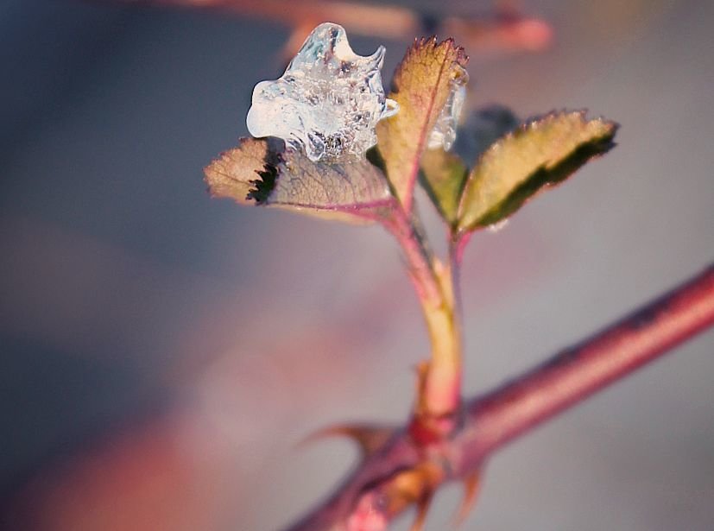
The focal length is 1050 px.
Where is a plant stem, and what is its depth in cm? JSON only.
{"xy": [437, 326], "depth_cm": 9.7}
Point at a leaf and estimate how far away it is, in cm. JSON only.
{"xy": [298, 181], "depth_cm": 8.5}
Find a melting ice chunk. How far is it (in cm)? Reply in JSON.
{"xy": [323, 98], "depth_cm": 8.9}
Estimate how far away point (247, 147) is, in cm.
8.6
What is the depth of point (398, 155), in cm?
9.0
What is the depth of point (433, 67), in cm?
8.7
